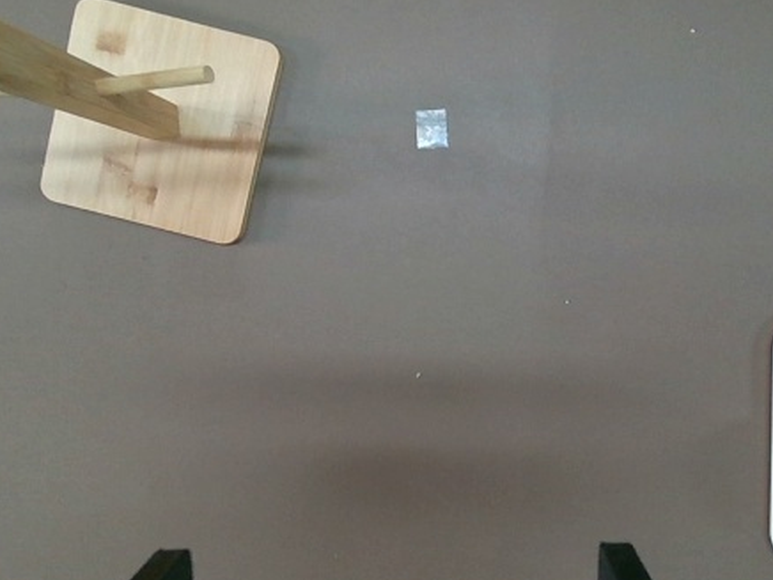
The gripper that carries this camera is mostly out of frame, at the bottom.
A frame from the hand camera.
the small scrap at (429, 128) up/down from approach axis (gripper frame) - 6.5 in up
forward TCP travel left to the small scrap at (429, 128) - 15.4 in
